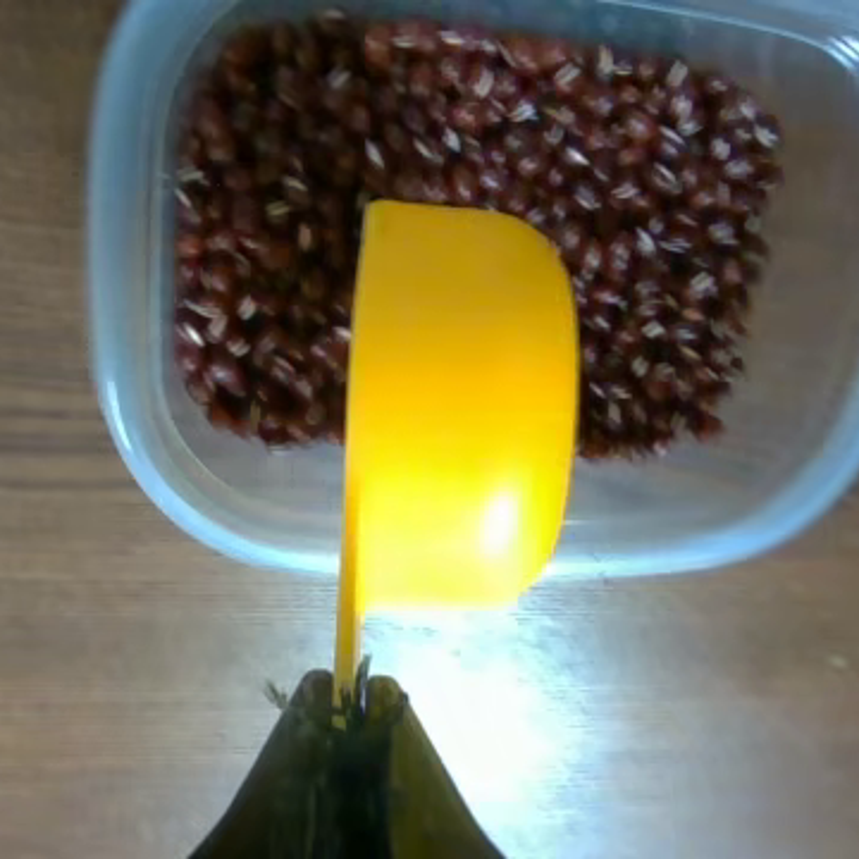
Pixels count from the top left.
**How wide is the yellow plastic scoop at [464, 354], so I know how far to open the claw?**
About 3.2 cm.

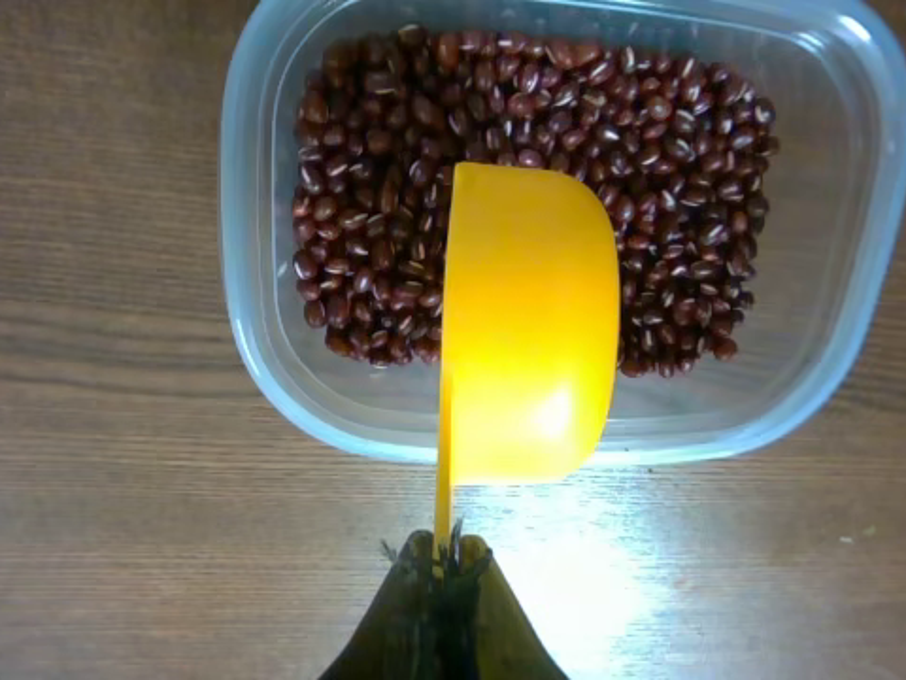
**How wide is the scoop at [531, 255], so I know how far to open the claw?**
About 3.1 cm.

